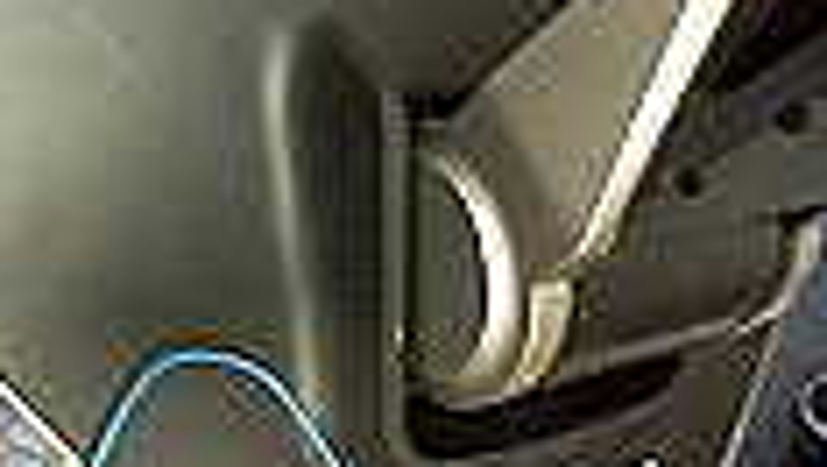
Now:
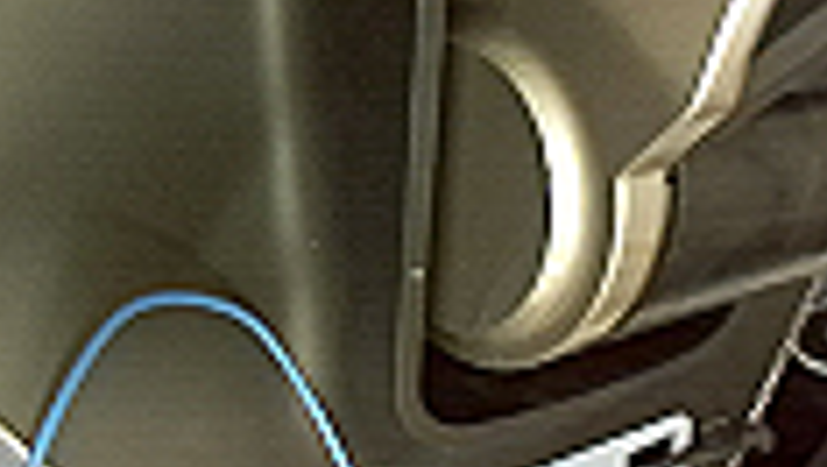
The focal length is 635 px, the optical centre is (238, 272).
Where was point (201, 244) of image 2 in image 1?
[226, 311]
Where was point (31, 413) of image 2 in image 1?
[89, 438]
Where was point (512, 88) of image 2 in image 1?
[457, 199]
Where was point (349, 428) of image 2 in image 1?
[356, 463]
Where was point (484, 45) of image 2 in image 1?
[438, 162]
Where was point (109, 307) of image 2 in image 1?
[150, 360]
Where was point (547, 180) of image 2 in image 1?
[484, 271]
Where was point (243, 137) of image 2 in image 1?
[259, 229]
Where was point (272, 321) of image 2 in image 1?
[279, 372]
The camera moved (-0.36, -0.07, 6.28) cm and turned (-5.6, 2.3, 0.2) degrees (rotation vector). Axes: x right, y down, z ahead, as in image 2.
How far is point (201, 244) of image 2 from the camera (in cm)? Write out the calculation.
Same point in image 1: (226, 311)
Lens distortion: small
With the camera's turn undone = (226, 311) rotated by (5.6, -2.3, -0.2) degrees = (201, 249)
Shift in y = 249 - 244 = 5 px, too small to triangulate
Depth ≈ 22.2 cm
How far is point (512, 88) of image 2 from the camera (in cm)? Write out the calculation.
Same point in image 1: (457, 199)
Lens distortion: small
With the camera's turn undone = (457, 199) rotated by (5.6, -2.3, -0.2) degrees = (432, 136)
Shift in x = 432 - 512 = -80 px
Pixels from centre = 432 - 238 = 194 px
Depth = (focal length · move right - pixels from centre · move ahead) / shift = (635 · (-0.36) - 194 · 6.28) / (-80) = (-228.6 - 1218.32) / (-80) = -1446.92 / (-80) = 18.1 cm
